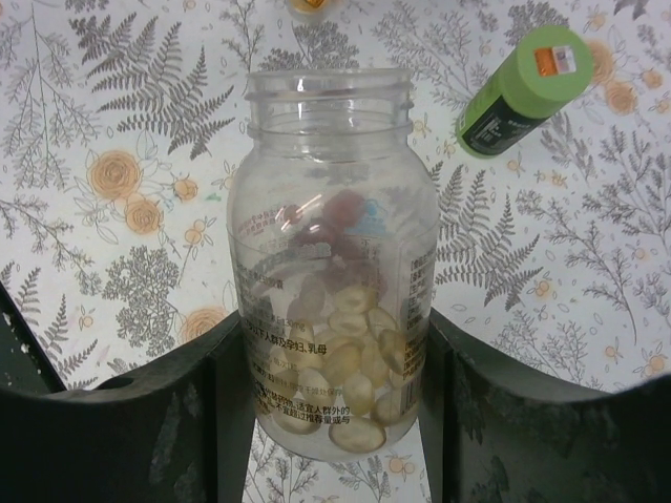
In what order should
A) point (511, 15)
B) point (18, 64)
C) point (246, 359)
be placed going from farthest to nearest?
1. point (511, 15)
2. point (18, 64)
3. point (246, 359)

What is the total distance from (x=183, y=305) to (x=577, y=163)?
0.355 meters

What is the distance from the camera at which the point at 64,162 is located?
0.328 metres

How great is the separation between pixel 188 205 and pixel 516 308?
28.1cm

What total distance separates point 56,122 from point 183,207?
12.4cm

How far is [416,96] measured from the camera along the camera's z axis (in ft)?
1.165

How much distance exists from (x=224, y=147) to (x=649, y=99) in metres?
0.383

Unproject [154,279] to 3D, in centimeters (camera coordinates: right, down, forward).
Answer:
(-14.2, 2.2, 32.2)

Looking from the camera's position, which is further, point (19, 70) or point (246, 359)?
point (19, 70)

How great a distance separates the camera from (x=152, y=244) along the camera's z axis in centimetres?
32.5

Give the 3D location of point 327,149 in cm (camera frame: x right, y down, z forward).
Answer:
(-0.2, -2.0, 8.2)

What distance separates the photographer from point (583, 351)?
1.111ft

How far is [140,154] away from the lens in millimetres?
333

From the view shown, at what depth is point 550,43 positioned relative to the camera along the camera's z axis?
251mm

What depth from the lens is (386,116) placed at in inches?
3.30

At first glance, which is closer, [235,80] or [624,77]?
[235,80]

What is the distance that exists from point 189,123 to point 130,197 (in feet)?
0.252

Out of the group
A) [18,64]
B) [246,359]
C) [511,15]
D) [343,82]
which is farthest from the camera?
[511,15]

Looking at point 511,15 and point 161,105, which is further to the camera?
point 511,15

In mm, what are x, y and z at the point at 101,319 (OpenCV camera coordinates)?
(-181, 53, 316)

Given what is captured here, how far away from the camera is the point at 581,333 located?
340 millimetres

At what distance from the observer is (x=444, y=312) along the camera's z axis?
0.335m

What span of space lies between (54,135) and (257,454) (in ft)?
0.983
